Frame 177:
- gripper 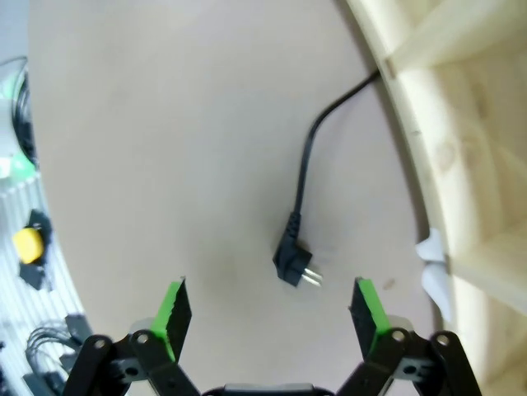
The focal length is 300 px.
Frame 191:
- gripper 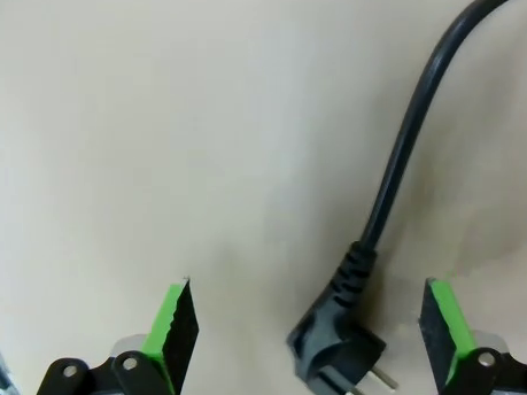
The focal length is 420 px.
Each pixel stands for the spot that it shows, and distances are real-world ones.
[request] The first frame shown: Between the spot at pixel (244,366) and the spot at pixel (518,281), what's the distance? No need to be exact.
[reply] ~0.29 metres
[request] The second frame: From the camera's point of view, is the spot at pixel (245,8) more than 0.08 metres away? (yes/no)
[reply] yes
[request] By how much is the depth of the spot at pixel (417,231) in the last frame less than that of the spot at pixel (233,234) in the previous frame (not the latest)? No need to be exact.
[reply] 0.14 metres
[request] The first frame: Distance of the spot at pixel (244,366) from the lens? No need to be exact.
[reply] ~0.31 metres
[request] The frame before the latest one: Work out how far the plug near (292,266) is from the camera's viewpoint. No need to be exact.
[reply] ~0.28 metres
